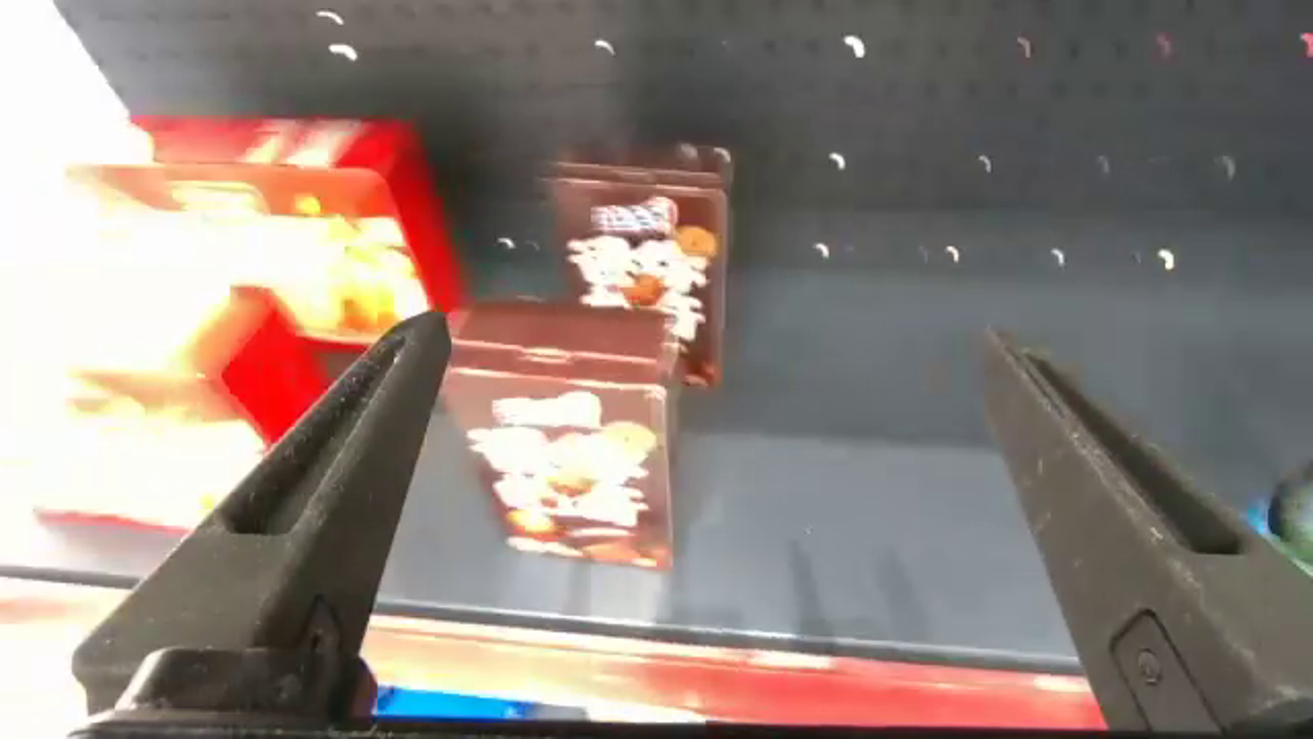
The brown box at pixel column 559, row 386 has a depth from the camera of 0.250 metres.
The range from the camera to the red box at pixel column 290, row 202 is 0.368 metres.
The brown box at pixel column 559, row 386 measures 0.085 metres across.
